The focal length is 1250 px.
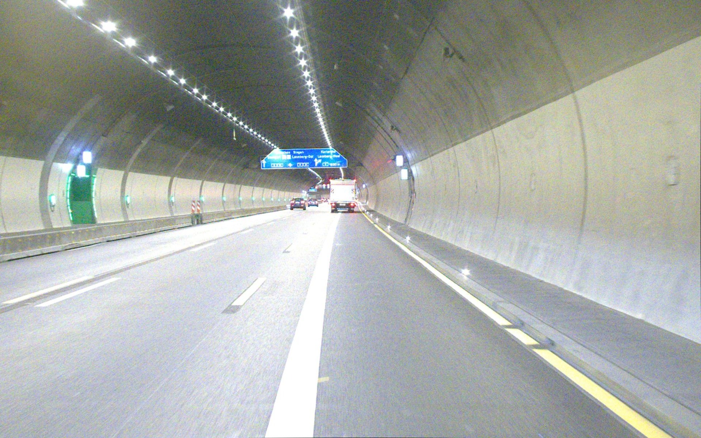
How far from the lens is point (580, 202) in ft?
66.2

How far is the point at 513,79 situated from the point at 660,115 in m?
9.82

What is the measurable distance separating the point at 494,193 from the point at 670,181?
17.6 m

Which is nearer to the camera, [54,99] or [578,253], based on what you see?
[578,253]

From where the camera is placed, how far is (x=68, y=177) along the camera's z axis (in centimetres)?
5767

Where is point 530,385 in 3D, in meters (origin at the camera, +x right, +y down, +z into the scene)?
(1.49, 1.39, 10.24)

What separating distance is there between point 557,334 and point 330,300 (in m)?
5.75

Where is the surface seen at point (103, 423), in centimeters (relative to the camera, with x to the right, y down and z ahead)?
(-162, 138, 832)

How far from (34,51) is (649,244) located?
1175 inches

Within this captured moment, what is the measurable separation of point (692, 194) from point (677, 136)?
2.81 ft

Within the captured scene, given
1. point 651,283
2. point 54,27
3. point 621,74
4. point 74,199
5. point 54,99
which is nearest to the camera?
point 651,283

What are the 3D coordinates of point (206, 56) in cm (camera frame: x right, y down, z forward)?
(-656, -724, 5773)

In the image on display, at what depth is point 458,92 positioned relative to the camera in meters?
33.5

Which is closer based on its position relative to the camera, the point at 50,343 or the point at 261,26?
the point at 50,343

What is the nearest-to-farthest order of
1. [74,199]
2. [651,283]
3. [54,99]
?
[651,283] → [54,99] → [74,199]

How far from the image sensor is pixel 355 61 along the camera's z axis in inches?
1887

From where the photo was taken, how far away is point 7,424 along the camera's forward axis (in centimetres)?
830

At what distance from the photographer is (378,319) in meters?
15.7

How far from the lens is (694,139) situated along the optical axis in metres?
13.5

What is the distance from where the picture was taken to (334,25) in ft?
137

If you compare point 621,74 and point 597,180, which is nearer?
point 621,74

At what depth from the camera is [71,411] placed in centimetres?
870

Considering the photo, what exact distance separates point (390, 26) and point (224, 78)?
34.6 m
